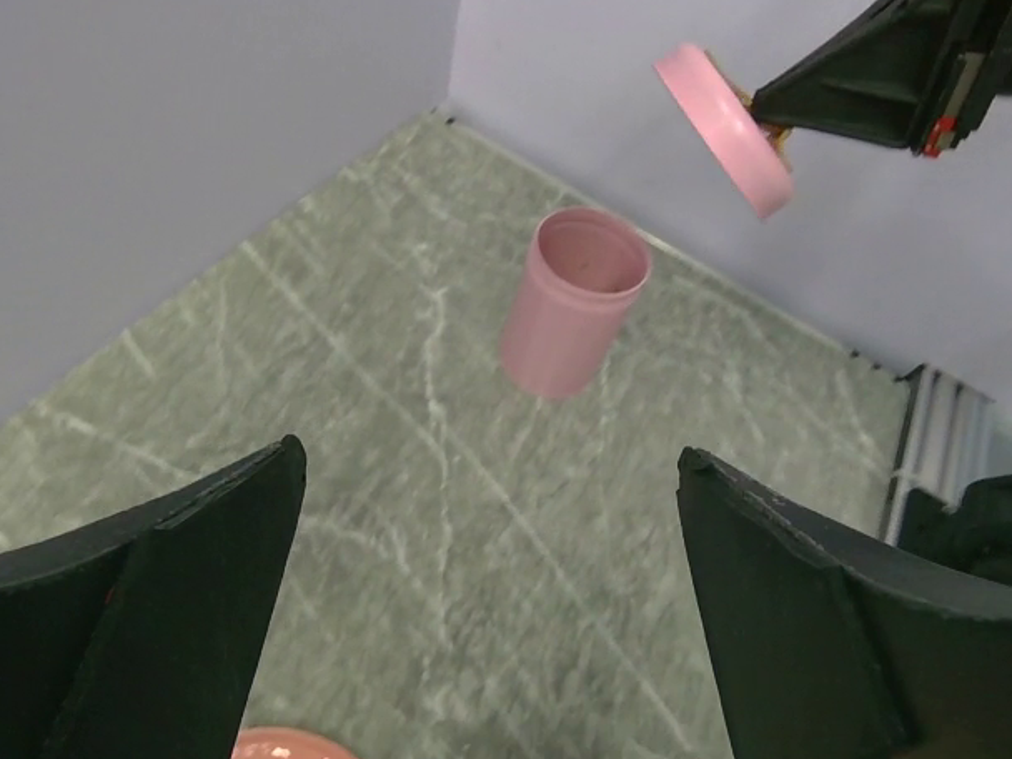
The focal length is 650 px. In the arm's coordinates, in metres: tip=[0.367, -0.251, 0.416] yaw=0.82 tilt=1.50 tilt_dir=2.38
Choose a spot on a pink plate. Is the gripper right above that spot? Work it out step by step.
Pink plate: at (704, 95)
Where the gripper would land: (400, 721)
Gap right in the image ≈ 0.102 m
Gap up in the image ≈ 0.228 m
Image right, in the arm's axes = (cos(yaw), sin(yaw)) = (cos(0.82), sin(0.82)) = (0.682, 0.731)
Image up, in the arm's axes = (-sin(yaw), cos(yaw)) = (-0.731, 0.682)
Move = gap right · image right + gap up · image up = 0.102 · (0.682, 0.731) + 0.228 · (-0.731, 0.682) = (-0.097, 0.230) m
Target = tip + move = (0.367, -0.251) + (-0.097, 0.230) = (0.270, -0.021) m
Distance to move = √((-0.097)² + 0.230²) = 0.250 m
Lined up (within 0.02 m)? 0.250 ≥ 0.02, so no
